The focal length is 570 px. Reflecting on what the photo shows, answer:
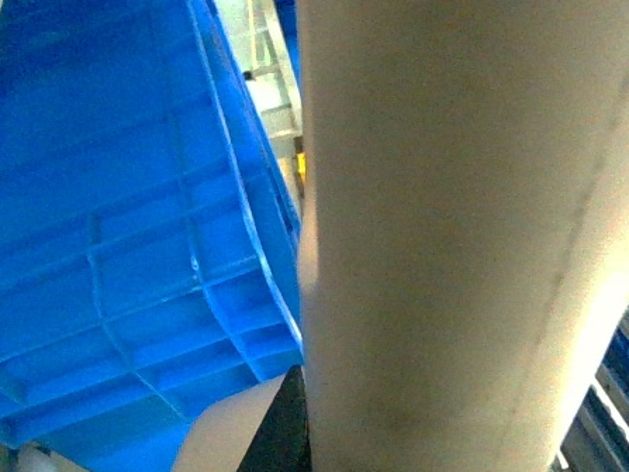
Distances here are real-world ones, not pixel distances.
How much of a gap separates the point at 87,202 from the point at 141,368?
94 mm

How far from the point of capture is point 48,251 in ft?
0.897

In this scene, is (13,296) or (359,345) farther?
(13,296)

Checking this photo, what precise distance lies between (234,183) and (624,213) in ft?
0.795

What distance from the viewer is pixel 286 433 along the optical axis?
0.075 meters

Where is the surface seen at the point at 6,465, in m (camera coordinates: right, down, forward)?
(-0.165, 0.123, 0.299)

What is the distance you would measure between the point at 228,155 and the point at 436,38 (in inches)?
10.15

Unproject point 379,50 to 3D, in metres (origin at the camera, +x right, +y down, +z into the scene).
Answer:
(0.005, -0.013, 0.042)

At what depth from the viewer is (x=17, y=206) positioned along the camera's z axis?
30.2 cm

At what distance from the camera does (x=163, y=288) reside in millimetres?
242

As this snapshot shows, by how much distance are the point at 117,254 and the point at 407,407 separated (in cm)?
22.9

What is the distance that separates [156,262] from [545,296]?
224mm

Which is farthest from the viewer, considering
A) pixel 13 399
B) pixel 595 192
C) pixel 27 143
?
pixel 27 143

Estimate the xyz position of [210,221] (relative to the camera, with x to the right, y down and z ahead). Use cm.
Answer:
(-4.8, -0.6, 26.5)

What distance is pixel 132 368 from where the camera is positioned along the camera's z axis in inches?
9.79

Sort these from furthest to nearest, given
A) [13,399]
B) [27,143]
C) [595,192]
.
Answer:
[27,143] → [13,399] → [595,192]

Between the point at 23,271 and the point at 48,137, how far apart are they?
0.114 meters

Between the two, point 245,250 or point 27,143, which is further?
point 27,143

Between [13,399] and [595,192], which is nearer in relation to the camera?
[595,192]

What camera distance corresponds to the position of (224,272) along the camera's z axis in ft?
0.791

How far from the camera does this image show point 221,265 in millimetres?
244

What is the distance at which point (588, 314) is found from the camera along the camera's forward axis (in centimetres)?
5.0

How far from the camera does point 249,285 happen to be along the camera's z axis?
0.253 meters
